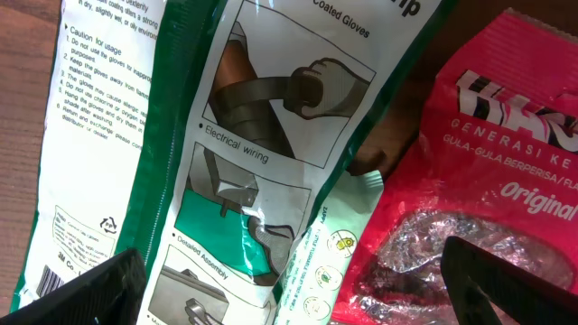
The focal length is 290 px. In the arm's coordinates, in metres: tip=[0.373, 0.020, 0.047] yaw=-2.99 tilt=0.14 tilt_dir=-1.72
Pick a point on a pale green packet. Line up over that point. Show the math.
Pale green packet: pixel (320, 260)
Spot straight below the gripper: (284, 245)
Gap right in the image ≈ 0.016 m
Gap up in the image ≈ -0.017 m
Image right, in the arm's axes = (cos(yaw), sin(yaw)) = (cos(-2.99), sin(-2.99)) = (-0.989, -0.151)
Image up, in the arm's axes = (-sin(yaw), cos(yaw)) = (0.151, -0.989)
Move = gap right · image right + gap up · image up = 0.016 · (-0.989, -0.151) + (-0.017) · (0.151, -0.989) = (-0.018, 0.014) m
Target = tip + move = (0.373, 0.020) + (-0.018, 0.014) = (0.355, 0.034) m
Distance to move = √((-0.018)² + 0.014²) = 0.023 m
Lined up before moving (within 0.02 m)? 0.023 ≥ 0.02, so no
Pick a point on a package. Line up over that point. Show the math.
Package: pixel (482, 183)
Spot straight below the gripper: (284, 245)
Gap right in the image ≈ 0.075 m
Gap up in the image ≈ 0.022 m
Image right, in the arm's axes = (cos(yaw), sin(yaw)) = (cos(-2.99), sin(-2.99)) = (-0.989, -0.151)
Image up, in the arm's axes = (-sin(yaw), cos(yaw)) = (0.151, -0.989)
Move = gap right · image right + gap up · image up = 0.075 · (-0.989, -0.151) + 0.022 · (0.151, -0.989) = (-0.071, -0.033) m
Target = tip + move = (0.373, 0.020) + (-0.071, -0.033) = (0.302, -0.013) m
Distance to move = √((-0.071)² + (-0.033)²) = 0.078 m
Lined up before moving (within 0.02 m)? 0.078 ≥ 0.02, so no
